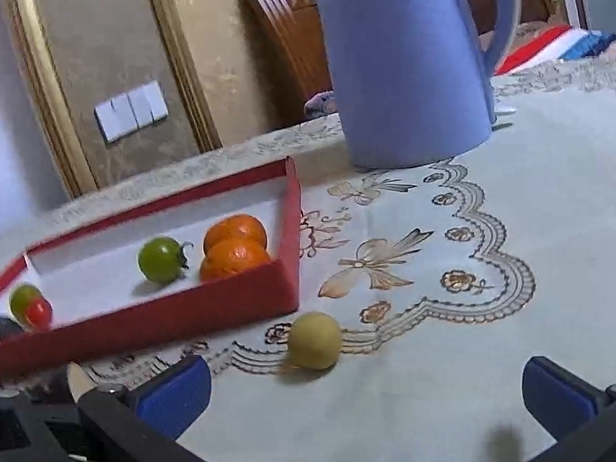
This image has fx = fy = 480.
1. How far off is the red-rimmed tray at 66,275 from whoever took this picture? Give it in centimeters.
about 41.7 centimeters
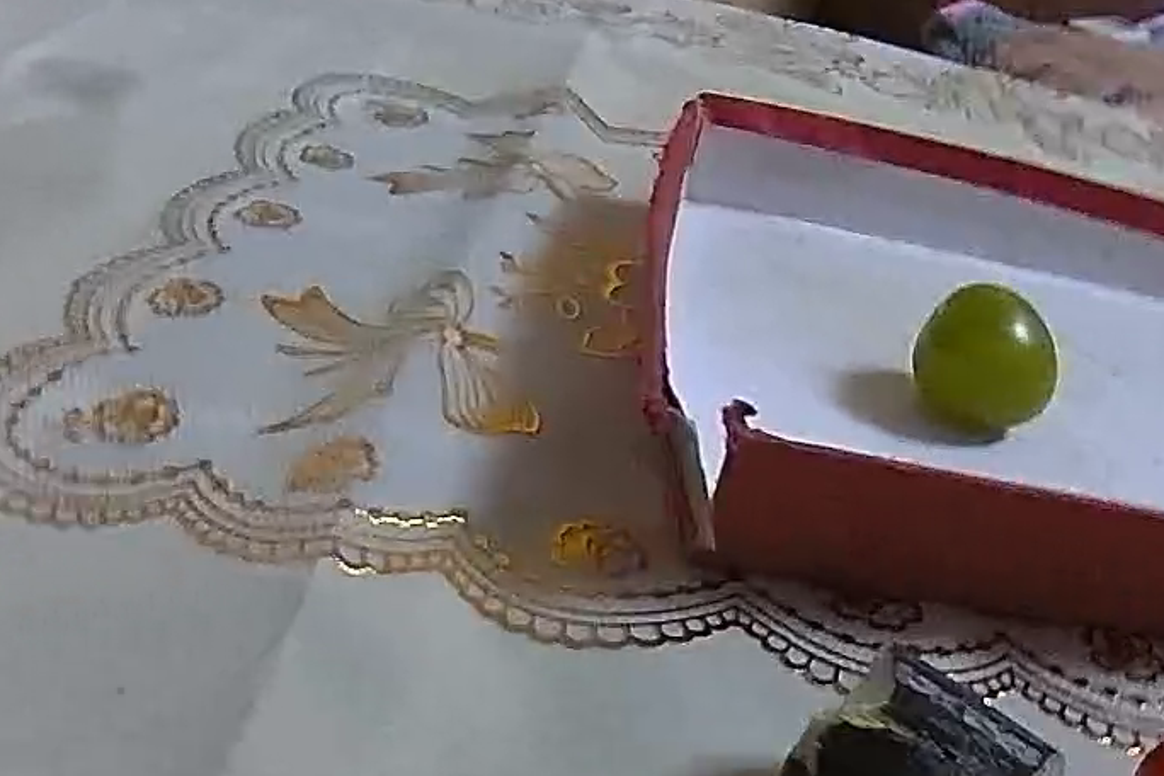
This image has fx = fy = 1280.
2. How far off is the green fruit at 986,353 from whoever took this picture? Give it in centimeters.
about 29.0 centimeters
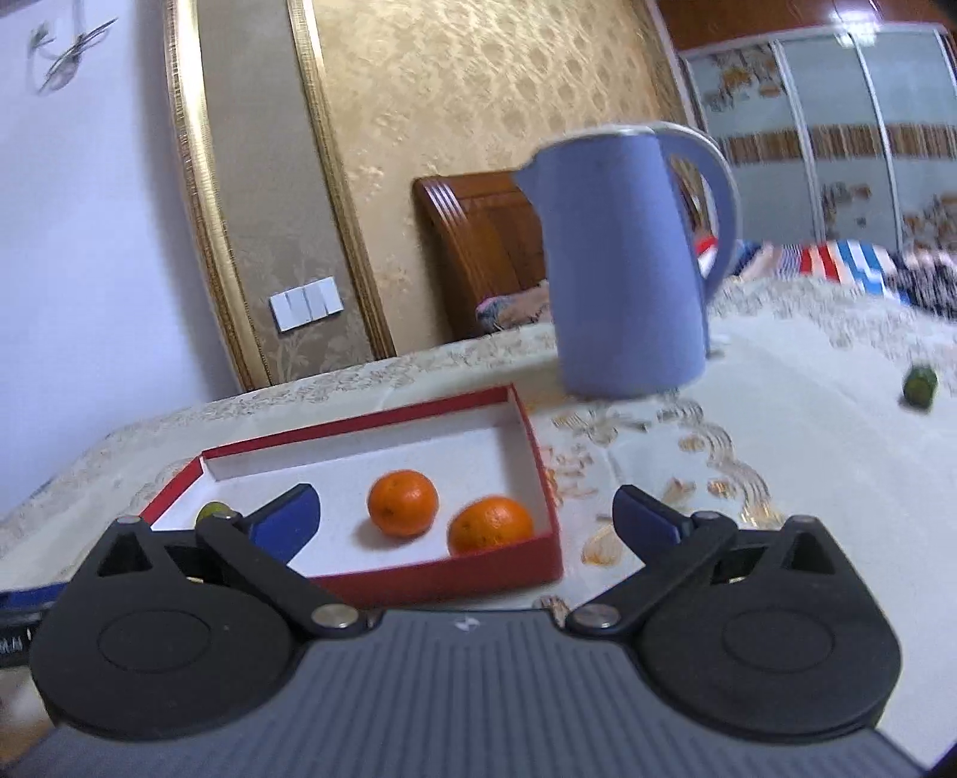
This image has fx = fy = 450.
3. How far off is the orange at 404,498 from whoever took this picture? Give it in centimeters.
about 25.7 centimeters
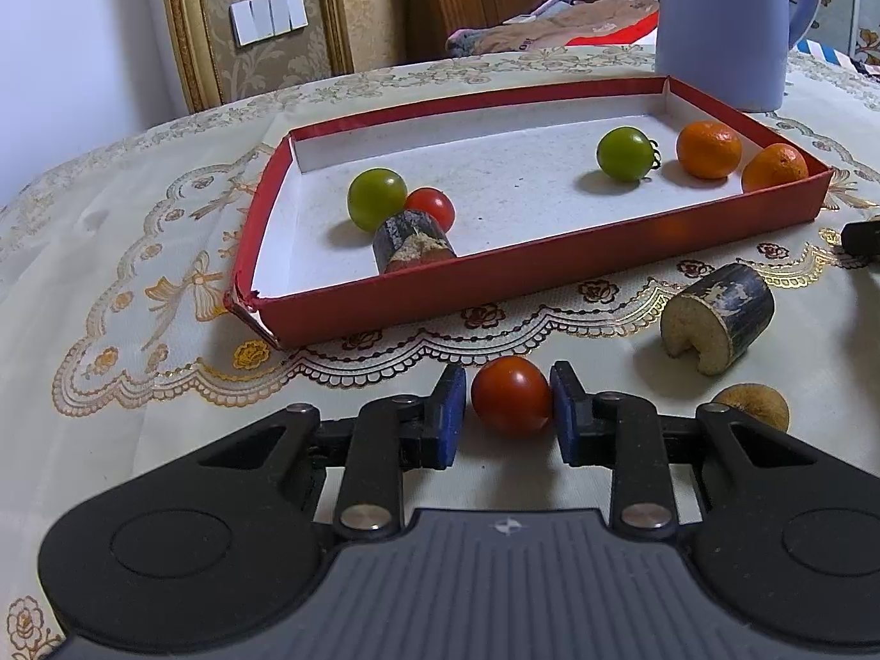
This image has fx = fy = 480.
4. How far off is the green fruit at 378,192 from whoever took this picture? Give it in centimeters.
about 24.4 centimeters
